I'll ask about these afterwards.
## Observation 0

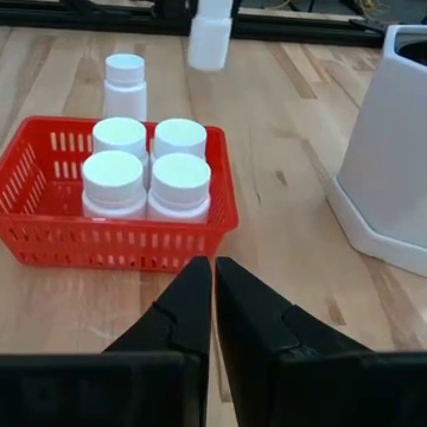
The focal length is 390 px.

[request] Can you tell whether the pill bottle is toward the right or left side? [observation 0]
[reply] left
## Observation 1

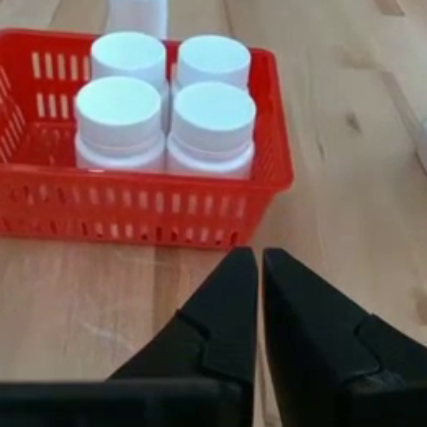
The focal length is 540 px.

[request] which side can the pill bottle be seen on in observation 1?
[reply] left
